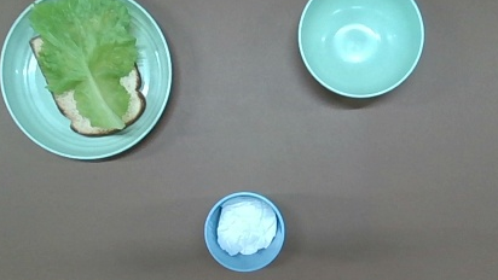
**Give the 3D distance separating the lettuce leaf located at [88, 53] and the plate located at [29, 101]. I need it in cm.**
They're about 9.6 centimeters apart.

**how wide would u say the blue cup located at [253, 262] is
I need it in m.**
0.089 meters or so.

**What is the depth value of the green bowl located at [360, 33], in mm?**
542 millimeters or so.

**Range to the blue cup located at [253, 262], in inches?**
Estimated at 20.4 inches.

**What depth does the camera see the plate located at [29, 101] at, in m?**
That's 0.548 meters.

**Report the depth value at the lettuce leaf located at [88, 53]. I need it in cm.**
I'd estimate 52.5 centimeters.

